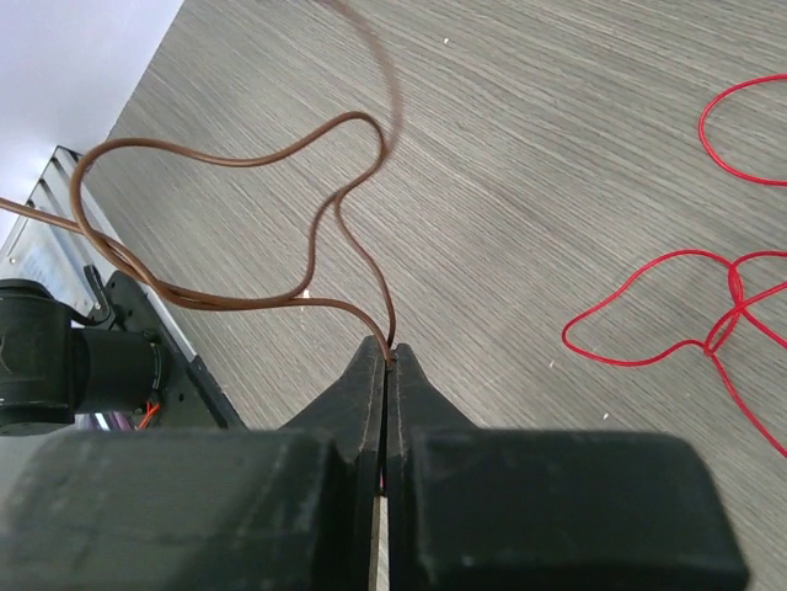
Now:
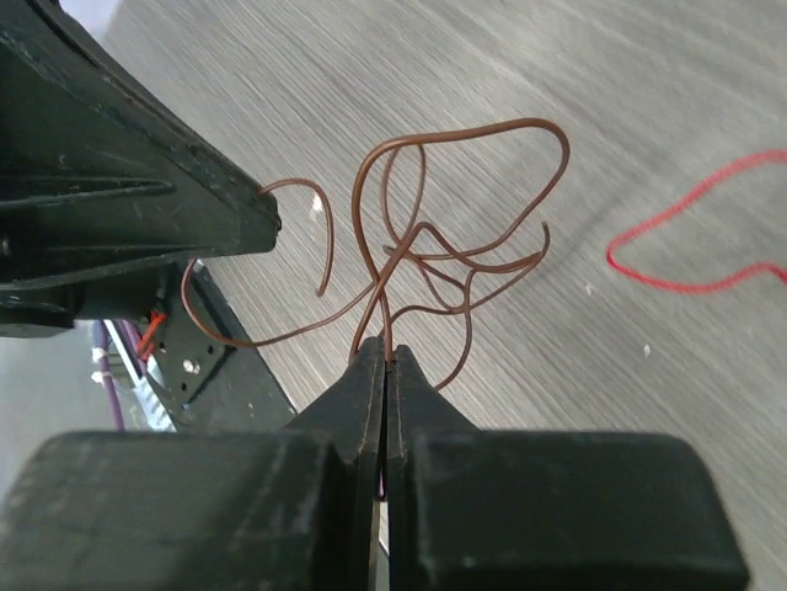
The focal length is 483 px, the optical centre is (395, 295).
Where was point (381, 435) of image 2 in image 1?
on the gripper
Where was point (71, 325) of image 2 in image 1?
[72, 420]
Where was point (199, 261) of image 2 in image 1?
[190, 347]
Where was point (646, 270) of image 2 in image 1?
[598, 347]
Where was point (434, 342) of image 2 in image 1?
hidden
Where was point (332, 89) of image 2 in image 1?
[317, 195]
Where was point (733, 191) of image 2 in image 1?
[659, 279]
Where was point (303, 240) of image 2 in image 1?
[293, 329]
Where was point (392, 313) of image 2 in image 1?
hidden
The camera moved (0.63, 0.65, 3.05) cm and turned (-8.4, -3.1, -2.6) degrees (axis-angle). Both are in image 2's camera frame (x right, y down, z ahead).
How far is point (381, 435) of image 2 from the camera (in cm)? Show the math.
Same point in image 1: it moves with the camera, so can't triangulate
Depth ≈ 8.2 cm
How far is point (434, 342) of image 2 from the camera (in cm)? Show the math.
Same point in image 1: hidden, so can't triangulate
Depth ≈ 25.0 cm
